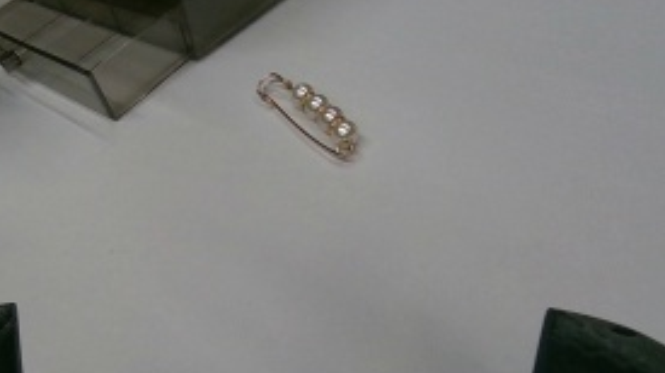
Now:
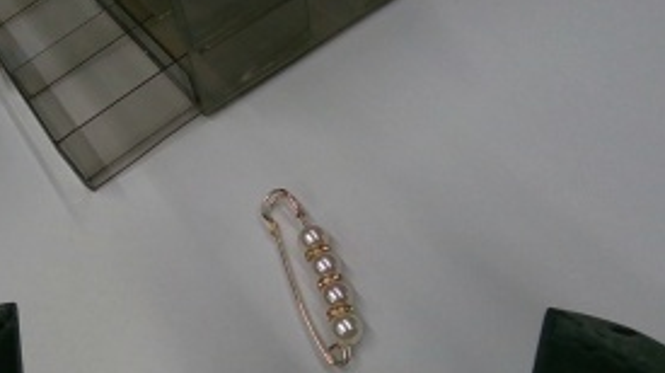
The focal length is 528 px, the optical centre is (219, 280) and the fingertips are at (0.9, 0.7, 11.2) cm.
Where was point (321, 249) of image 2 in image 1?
[312, 94]
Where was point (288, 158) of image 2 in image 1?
[271, 65]
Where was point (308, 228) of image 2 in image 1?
[298, 87]
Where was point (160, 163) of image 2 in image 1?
[167, 94]
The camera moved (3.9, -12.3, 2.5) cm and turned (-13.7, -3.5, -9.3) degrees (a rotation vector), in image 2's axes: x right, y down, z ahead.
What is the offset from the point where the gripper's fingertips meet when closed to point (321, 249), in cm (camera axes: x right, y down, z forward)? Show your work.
In image 1: (312, 94)
Lens distortion: small
Corrected for the turn = (312, 94) rotated by (13.7, 3.5, 9.3) degrees = (404, -44)
Disparity in y = -44 - 249 = -293 px
Pixels from centre = -44 - 280 = -324 px
Depth = (focal length * move down - pixels from centre * move ahead) / disparity = (528 * (-12.3) - (-324) * 2.5) / (-293) = (-6494.4 - (-810)) / (-293) = -5684.4 / (-293) = 19.4 cm
Right of the camera = (x - centre x) * depth / focal length = (321 - 219) * 19.4 / 528 = 3.7 cm
Down from the camera = (y - centre y) * depth / focal length = (249 - 280) * 19.4 / 528 = -1.1 cm
From the fingertips = (right, down, depth) - fingertips = (3.7, -1.1, 19.4) - (0.9, 0.7, 11.2) = (2.8, -1.8, 8.2) cm
Between the fingers? no
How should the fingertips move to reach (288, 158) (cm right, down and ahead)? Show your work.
In image 1: (271, 65)
Lens distortion: small
Corrected for the turn = (271, 65) rotated by (13.7, 3.5, 9.3) degrees = (364, -88)
Disparity in y = -88 - 158 = -246 px
Pixels from centre = -88 - 280 = -368 px
Depth = (focal length * move down - pixels from centre * move ahead) / disparity = (528 * (-12.3) - (-368) * 2.5) / (-246) = (-6494.4 - (-920)) / (-246) = -5574.4 / (-246) = 22.7 cm
Right of the camera = (x - centre x) * depth / focal length = (288 - 219) * 22.7 / 528 = 3.0 cm
Down from the camera = (y - centre y) * depth / focal length = (158 - 280) * 22.7 / 528 = -5.2 cm
From the fingertips = (right, down, depth) - fingertips = (3.0, -5.2, 22.7) - (0.9, 0.7, 11.2) = (2.1, -5.9, 11.5) cm
Between the fingers? no
